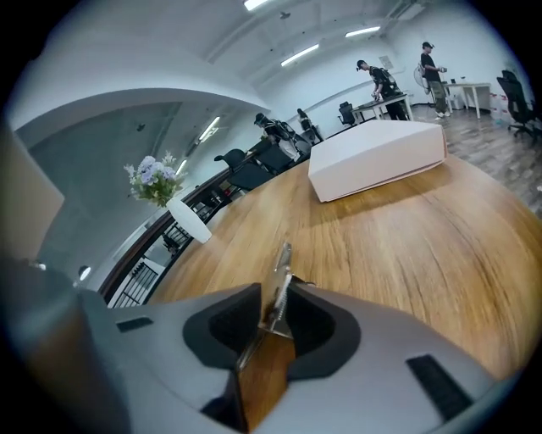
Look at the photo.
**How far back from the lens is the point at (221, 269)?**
9.9 in

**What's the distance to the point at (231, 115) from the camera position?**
170.0 in

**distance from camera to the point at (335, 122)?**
153.8 in

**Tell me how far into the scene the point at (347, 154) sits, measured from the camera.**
6.7 in

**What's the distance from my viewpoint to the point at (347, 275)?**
4.3 in

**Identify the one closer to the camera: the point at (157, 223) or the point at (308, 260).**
The point at (308, 260)

